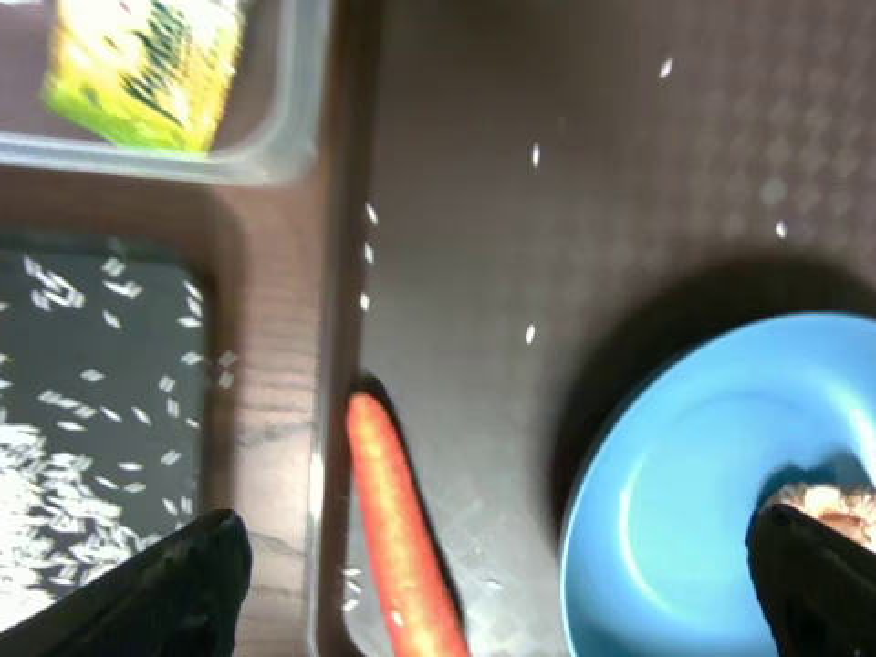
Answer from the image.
(1) Is the blue plate at column 811, row 395 within 170 mm of the gripper's fingertips in a straight line? Yes or no?
Solution: no
(2) To get to the black tray at column 701, row 212, does the orange carrot need to travel up or down in the frame?
Solution: up
(3) gripper close to the orange carrot: should it move right or left to back off?
Solution: right
